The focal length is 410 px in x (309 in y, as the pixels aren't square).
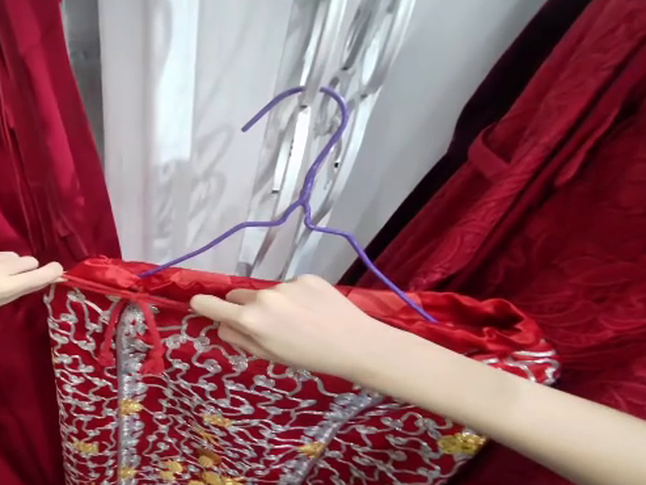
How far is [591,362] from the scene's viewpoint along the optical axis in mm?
368

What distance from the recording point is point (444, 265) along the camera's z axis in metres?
0.413

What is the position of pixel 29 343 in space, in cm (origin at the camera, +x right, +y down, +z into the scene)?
(-38.4, 18.1, 45.7)

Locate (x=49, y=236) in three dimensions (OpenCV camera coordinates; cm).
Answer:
(-31.7, -1.8, 43.1)

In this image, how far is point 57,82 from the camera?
0.405 m

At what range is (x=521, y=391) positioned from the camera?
10.63 inches

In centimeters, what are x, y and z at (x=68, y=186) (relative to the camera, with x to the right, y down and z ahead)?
(-29.0, -9.7, 44.1)

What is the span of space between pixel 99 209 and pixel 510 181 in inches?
17.30

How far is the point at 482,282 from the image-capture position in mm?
439

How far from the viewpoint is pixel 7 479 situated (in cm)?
52.2

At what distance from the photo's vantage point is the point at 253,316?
260mm

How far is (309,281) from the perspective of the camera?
0.935 ft

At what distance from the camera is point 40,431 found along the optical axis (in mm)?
551
